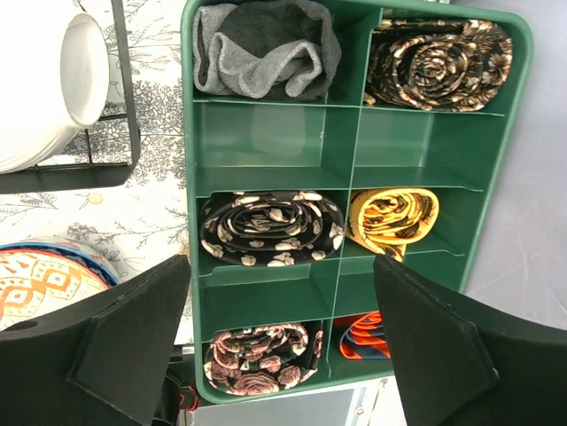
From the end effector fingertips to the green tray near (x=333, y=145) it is 6.5 in.
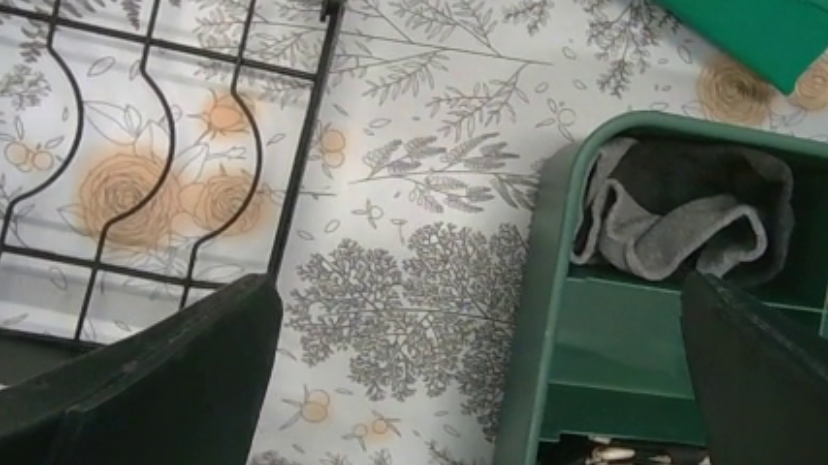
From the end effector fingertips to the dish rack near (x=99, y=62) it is 9.6 in.
